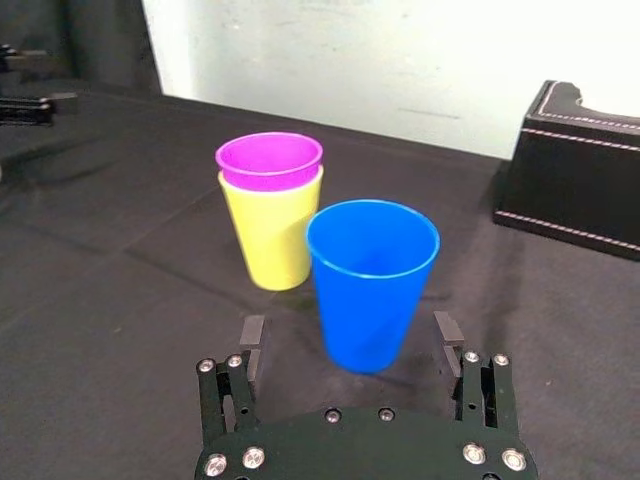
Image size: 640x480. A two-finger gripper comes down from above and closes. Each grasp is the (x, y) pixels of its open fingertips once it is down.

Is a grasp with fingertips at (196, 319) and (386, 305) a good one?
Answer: No

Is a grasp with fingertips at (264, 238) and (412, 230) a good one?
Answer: No

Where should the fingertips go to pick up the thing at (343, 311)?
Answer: [[288, 272], [450, 287]]

